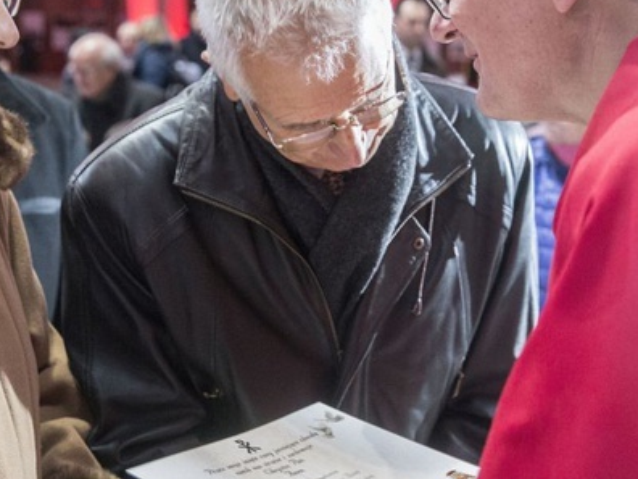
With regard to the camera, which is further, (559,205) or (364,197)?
(364,197)

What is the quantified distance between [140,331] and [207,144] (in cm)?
33

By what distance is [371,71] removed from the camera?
1.83 m

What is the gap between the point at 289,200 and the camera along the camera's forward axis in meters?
1.89

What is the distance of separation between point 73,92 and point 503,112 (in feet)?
20.9

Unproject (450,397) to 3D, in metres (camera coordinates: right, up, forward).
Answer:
(0.23, -0.27, 2.01)

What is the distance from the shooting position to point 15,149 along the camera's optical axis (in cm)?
174

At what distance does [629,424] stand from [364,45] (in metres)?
0.99

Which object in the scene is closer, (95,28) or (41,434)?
(41,434)

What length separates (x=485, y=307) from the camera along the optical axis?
79.7 inches

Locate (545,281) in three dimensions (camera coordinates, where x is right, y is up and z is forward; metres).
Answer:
(0.58, -0.11, 2.96)

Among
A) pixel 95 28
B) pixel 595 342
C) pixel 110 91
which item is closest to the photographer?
pixel 595 342

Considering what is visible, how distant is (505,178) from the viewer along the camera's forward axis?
201cm

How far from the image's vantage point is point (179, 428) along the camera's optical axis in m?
1.84

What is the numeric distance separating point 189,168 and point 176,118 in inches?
5.0

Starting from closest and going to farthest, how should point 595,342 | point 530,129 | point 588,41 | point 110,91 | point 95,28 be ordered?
point 595,342, point 588,41, point 530,129, point 110,91, point 95,28

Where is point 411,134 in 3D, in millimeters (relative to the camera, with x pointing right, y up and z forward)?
(153, 174, 1907)

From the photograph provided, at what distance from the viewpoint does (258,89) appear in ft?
5.98

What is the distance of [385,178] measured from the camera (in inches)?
74.4

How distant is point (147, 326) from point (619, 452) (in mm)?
1062

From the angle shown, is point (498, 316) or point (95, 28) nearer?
point (498, 316)

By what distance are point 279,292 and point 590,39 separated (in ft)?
2.68

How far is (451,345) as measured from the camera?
1959 millimetres
